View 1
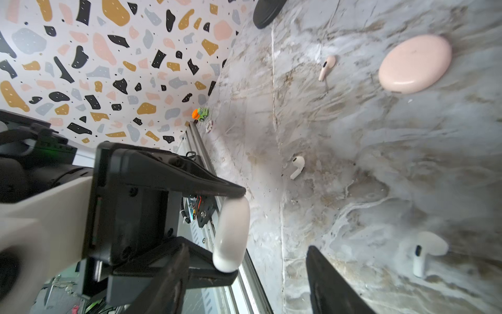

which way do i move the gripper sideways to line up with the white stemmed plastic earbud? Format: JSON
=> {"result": "right"}
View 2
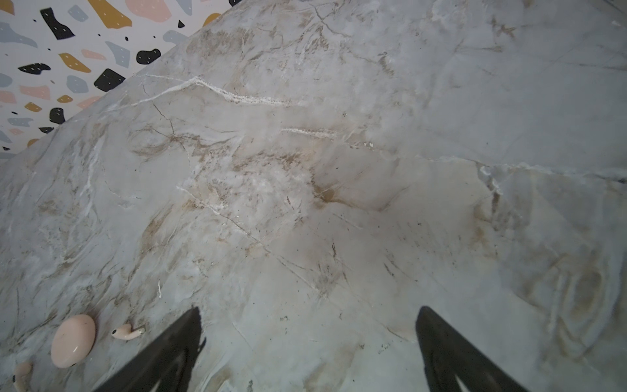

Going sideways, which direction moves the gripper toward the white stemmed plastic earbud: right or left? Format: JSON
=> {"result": "left"}
